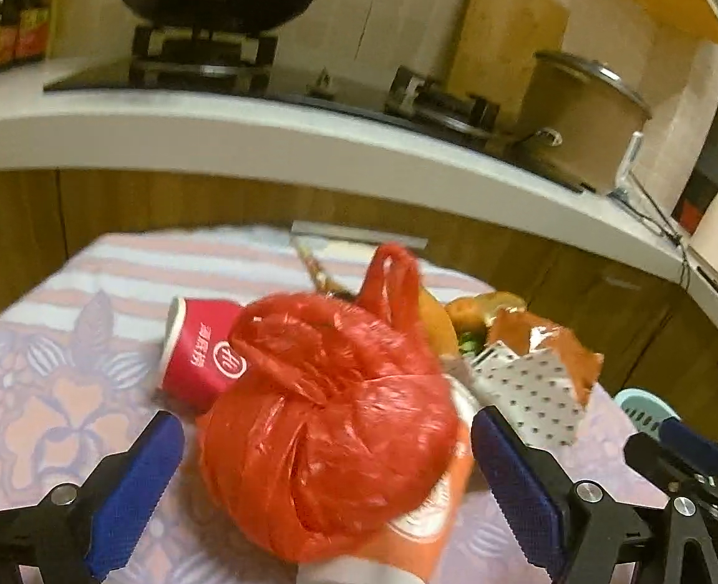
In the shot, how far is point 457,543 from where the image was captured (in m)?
0.175

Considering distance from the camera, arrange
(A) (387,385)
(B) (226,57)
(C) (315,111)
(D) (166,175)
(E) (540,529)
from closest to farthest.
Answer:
(E) (540,529), (A) (387,385), (D) (166,175), (C) (315,111), (B) (226,57)

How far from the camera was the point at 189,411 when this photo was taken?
185 millimetres

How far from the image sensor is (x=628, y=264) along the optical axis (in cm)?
52.4

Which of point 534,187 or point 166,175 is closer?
point 166,175

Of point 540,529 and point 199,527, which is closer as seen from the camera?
point 540,529

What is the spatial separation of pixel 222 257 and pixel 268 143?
99 millimetres

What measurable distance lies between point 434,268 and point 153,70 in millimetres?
427

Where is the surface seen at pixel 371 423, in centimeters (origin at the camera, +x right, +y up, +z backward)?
(0.4, -4.1, -11.4)

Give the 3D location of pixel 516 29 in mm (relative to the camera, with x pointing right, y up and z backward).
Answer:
(410, 663, -745)

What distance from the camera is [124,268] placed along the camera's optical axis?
0.796 feet

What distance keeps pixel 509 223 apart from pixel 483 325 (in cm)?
17.9

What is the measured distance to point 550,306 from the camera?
0.558 metres

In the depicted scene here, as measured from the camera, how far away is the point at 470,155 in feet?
1.331

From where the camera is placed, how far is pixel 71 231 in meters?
0.291

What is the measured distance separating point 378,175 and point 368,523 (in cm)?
28.8

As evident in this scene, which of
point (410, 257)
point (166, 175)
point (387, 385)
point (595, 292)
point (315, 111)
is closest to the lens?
point (387, 385)

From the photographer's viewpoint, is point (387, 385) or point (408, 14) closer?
point (387, 385)

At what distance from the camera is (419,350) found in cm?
13.7

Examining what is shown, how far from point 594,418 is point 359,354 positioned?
29.4cm

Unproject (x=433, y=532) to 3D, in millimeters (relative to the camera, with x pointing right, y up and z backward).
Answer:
(32, -97, -132)

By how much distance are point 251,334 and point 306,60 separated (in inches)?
32.28

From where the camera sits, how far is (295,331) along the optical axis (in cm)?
12.4
